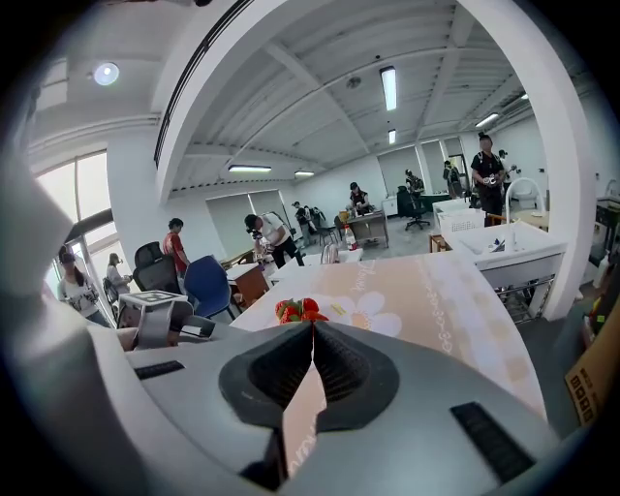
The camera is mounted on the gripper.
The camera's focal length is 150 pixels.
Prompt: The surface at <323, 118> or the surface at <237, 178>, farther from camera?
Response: The surface at <237, 178>.

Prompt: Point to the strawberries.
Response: <299, 311>

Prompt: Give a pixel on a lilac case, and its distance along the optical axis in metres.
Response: Not in this picture.

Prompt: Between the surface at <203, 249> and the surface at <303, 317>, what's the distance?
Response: Roughly 4.33 m.

